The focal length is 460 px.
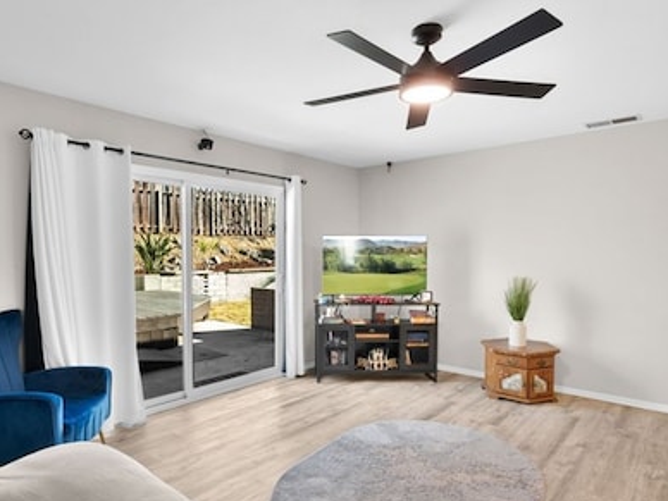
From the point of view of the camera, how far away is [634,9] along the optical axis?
2.27 metres

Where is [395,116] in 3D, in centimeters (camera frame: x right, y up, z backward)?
(47, 107, -378)

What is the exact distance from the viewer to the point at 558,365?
4522 mm

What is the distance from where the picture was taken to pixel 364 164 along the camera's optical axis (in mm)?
5727

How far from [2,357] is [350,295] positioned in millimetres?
3221

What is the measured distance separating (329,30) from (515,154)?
3.08 m

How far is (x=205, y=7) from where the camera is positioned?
210cm

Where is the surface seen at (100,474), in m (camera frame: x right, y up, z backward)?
(-0.69, -0.66, -1.27)

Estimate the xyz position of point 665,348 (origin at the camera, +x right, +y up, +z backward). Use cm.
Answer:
(276, -84, -405)

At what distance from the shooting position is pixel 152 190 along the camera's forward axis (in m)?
3.83

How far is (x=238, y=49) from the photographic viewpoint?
251cm

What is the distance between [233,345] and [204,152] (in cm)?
239

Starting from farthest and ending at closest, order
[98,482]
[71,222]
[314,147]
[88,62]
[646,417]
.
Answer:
[314,147] > [646,417] > [71,222] > [88,62] > [98,482]

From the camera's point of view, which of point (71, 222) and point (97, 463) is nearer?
point (97, 463)

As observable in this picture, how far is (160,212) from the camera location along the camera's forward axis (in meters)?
3.89

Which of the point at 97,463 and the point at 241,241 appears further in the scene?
the point at 241,241

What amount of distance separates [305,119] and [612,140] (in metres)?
2.74

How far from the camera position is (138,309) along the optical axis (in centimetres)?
392

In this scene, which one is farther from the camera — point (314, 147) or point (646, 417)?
point (314, 147)

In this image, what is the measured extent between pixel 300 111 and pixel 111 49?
1.46 metres

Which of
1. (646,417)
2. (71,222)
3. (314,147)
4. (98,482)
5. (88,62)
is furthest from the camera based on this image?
(314,147)

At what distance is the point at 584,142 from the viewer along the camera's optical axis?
4444 mm

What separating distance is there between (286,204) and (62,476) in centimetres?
388
